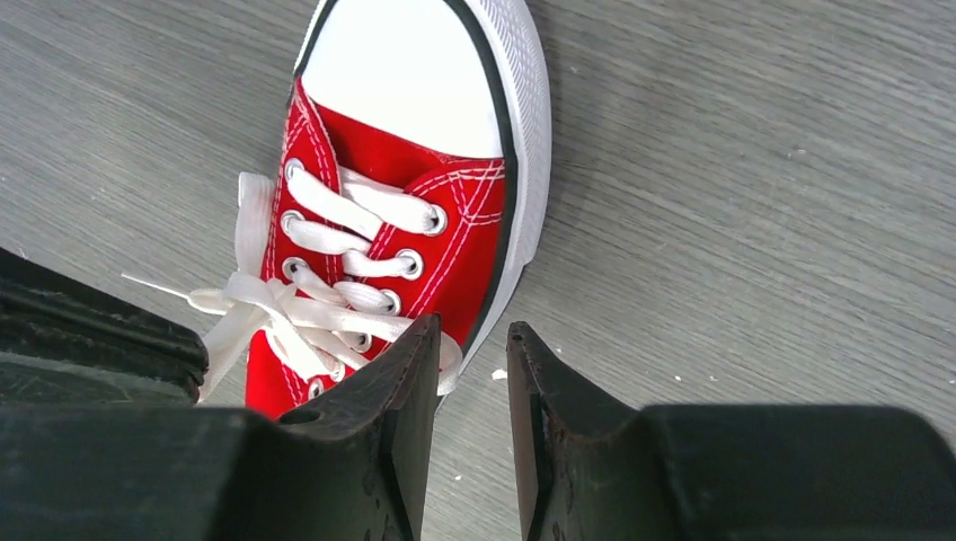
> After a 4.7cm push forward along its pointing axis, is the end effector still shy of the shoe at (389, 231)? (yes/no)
No.
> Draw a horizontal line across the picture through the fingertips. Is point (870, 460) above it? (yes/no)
No.
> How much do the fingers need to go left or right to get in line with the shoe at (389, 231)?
Left by 1.0in.
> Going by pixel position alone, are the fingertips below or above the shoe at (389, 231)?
Below.
